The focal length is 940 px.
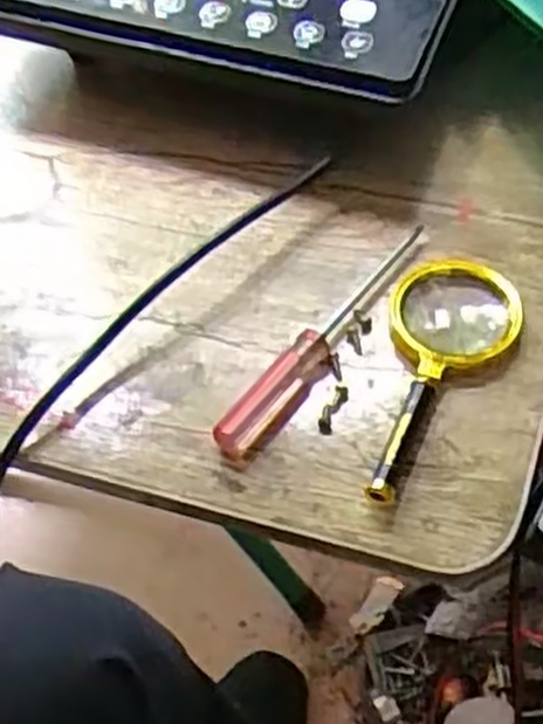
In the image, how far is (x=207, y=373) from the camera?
1.616 ft

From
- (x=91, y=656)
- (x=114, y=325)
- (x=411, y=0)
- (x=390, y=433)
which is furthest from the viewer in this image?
(x=411, y=0)

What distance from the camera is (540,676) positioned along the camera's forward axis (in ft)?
2.438

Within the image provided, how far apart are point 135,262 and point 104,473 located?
0.135 metres

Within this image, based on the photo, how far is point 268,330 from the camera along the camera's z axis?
1.651ft

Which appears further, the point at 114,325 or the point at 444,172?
the point at 444,172

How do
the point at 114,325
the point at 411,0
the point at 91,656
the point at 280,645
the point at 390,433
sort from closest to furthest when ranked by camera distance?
the point at 91,656 → the point at 390,433 → the point at 114,325 → the point at 411,0 → the point at 280,645

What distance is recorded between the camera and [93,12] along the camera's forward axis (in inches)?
21.81

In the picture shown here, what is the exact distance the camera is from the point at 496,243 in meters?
0.529

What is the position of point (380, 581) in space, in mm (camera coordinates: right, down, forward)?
(108, 218, 905)

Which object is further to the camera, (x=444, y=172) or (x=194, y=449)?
(x=444, y=172)

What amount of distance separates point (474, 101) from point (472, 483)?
0.267 metres

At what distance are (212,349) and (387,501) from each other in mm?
131

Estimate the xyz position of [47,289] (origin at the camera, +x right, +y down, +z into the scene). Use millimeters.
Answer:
(-122, -38, 530)

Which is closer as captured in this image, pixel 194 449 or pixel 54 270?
pixel 194 449

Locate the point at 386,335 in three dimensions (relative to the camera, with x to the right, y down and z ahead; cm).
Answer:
(6.2, -1.4, 49.7)

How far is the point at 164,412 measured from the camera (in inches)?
18.82

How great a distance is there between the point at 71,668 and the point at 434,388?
0.219 metres

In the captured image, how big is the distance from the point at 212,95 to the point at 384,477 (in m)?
0.264

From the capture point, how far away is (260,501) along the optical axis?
44.6cm

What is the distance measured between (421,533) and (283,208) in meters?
0.213

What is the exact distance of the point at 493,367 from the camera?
47.9 cm

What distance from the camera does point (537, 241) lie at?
528 millimetres
